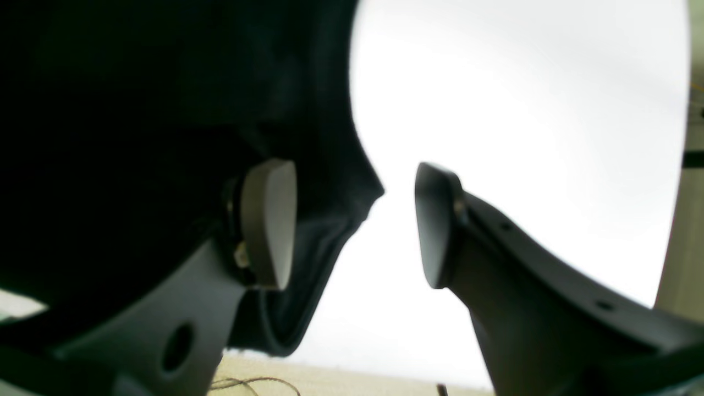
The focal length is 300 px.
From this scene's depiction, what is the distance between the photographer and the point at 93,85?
13.8 cm

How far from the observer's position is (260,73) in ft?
0.491
